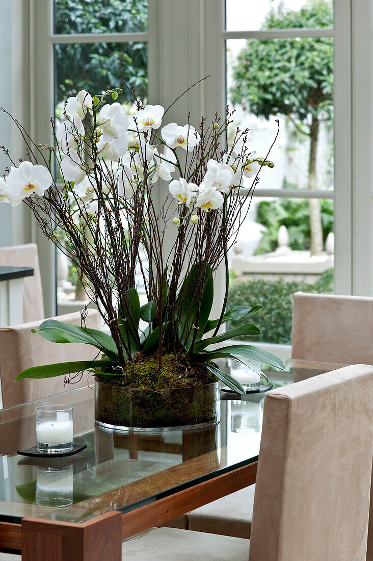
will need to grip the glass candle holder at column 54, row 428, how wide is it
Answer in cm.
7 cm.
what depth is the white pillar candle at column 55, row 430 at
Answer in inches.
91 in.
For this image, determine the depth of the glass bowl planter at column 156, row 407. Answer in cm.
243 cm.
